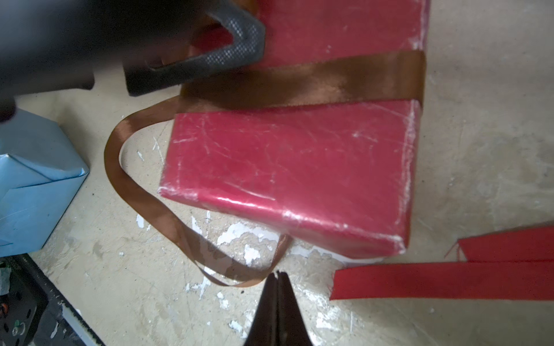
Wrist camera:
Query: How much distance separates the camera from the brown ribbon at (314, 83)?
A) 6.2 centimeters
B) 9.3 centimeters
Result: B
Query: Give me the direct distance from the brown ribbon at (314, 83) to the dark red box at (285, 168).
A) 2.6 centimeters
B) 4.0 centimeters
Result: B
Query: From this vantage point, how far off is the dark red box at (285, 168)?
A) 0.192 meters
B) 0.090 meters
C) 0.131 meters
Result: B
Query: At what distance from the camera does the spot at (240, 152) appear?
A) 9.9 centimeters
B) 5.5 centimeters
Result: A
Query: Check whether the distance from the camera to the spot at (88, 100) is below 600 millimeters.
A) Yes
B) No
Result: A
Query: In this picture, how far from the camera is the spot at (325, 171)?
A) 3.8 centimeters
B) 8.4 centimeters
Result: B
